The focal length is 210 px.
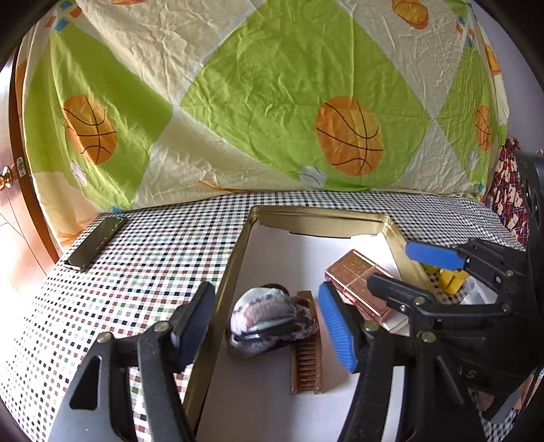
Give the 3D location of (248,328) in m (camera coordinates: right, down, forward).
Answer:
(-0.011, 0.063, 0.127)

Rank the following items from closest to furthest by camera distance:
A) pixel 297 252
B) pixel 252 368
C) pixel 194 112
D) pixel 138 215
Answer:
1. pixel 252 368
2. pixel 297 252
3. pixel 194 112
4. pixel 138 215

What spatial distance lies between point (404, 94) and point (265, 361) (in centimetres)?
50.8

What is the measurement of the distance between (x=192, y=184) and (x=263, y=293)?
0.316 meters

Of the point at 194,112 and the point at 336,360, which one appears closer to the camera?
the point at 336,360

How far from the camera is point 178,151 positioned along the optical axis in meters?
0.342

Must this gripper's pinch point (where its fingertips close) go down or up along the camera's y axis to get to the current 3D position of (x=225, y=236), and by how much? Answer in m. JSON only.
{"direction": "up", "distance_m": 0.028}

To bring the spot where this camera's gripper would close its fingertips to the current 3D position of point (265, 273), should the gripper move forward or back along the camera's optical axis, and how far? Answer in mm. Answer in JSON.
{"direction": "forward", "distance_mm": 99}

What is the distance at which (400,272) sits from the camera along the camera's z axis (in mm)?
211

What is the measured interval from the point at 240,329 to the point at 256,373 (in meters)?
0.049

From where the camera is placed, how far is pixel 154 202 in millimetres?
375

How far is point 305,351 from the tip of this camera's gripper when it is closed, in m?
0.070

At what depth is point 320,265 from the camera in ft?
0.804

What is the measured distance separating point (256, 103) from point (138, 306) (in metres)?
0.342

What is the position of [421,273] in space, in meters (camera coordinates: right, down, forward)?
(0.159, 0.042, 0.166)

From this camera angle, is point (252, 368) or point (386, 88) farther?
point (386, 88)

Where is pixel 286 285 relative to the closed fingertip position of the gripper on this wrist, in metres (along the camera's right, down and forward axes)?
(0.022, 0.022, 0.088)

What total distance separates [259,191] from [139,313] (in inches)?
12.75

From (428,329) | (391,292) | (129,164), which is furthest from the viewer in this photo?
(129,164)

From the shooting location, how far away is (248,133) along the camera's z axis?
13.16 inches

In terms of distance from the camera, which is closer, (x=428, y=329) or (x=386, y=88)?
(x=428, y=329)

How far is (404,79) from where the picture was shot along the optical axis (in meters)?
0.268

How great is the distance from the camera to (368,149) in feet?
1.167

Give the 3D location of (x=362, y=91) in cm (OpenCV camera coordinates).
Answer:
(17.8, -26.1, 28.9)

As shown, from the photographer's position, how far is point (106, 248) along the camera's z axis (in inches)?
11.22

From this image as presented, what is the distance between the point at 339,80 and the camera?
10.89 inches

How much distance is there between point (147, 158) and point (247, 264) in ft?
0.939
